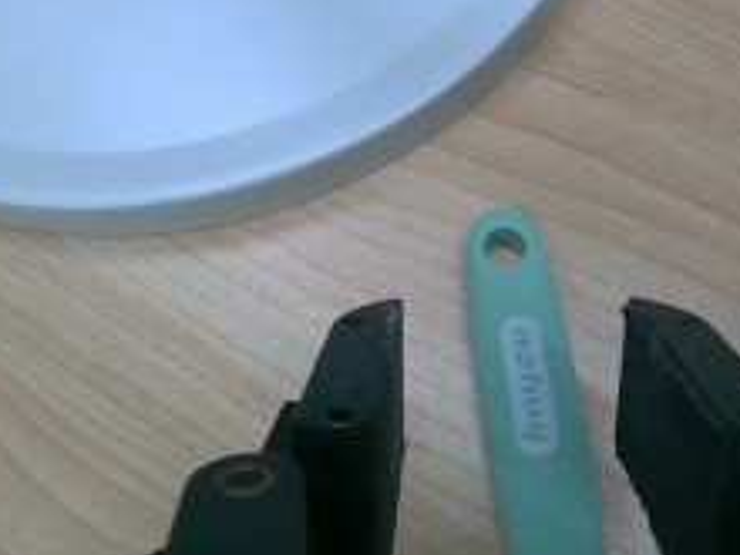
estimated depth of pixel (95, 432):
140 millimeters
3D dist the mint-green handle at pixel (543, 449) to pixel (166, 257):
82 millimeters
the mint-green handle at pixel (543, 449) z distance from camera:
120 millimeters
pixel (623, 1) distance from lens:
156 millimeters
